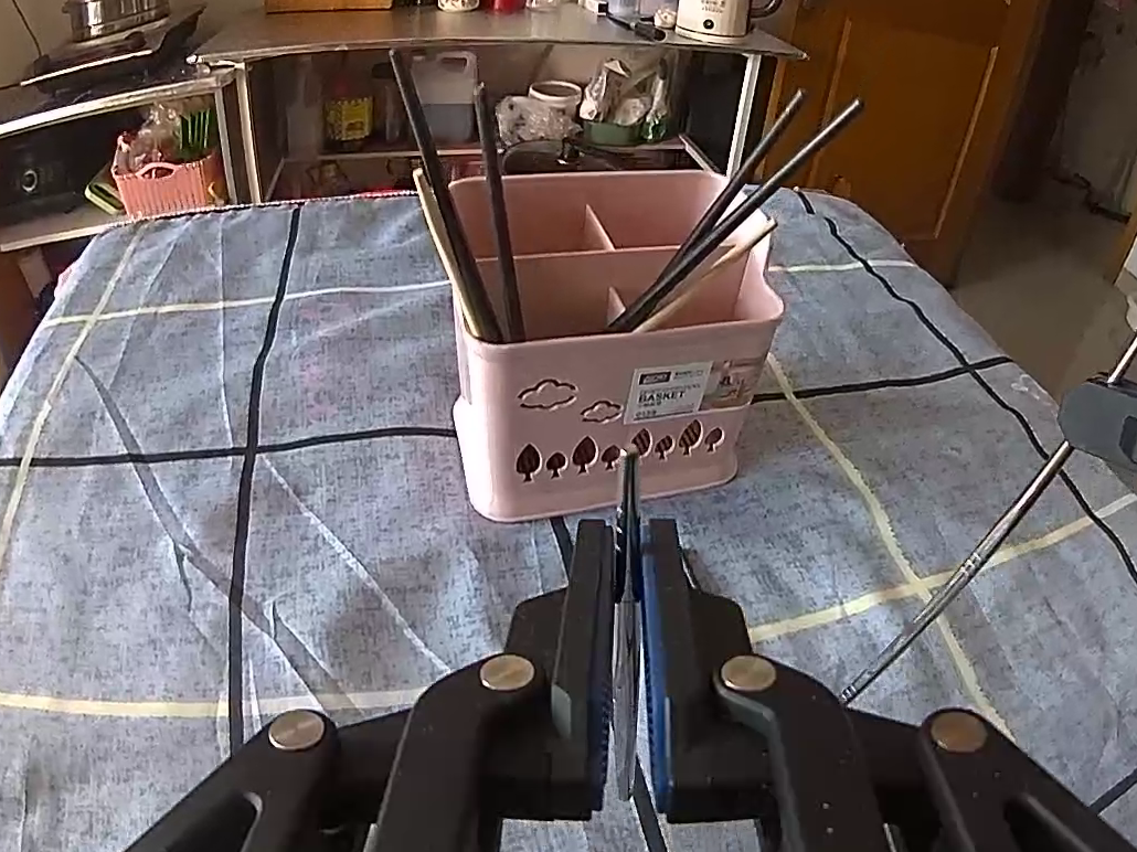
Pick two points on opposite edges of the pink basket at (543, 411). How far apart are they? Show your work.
Physical size ~ 14.3 cm
Edge pixels: (458, 350), (772, 340)
Size in the image = sqrt((772 - 458)**2 + (350 - 340)**2) = 314 px
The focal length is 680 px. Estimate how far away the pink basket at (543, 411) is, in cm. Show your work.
Distance from the camera = focal length * physical size / size in the image = 680 * 14.3 / 314 = 31.0 cm
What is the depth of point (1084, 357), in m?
1.929
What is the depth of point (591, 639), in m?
0.088
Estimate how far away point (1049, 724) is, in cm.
25.6
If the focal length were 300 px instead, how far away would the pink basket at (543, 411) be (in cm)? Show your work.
Distance from the camera = focal length * physical size / size in the image = 300 * 14.3 / 314 = 13.7 cm
